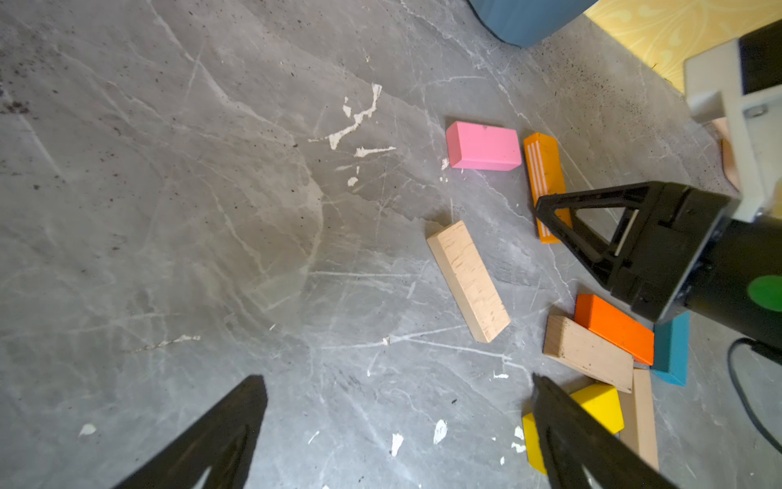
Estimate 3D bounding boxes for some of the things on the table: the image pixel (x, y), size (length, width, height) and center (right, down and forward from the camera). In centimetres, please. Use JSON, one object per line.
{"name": "pink block", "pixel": [470, 146], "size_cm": [6.0, 3.1, 1.5], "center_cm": [7.0, -6.8, 21.1]}

